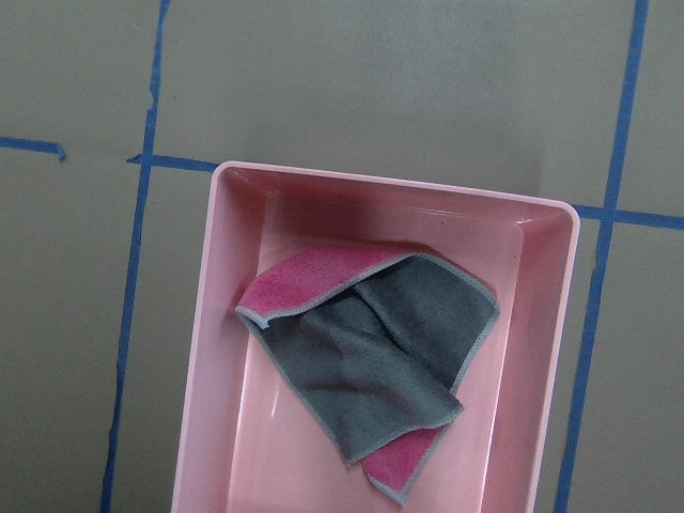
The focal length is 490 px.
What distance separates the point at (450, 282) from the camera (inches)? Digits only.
16.6

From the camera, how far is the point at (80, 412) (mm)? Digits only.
471

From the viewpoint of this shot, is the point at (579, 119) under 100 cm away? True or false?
true

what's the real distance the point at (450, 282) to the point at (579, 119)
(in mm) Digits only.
172

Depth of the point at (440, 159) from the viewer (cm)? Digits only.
42.4

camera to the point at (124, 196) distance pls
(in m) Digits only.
0.460

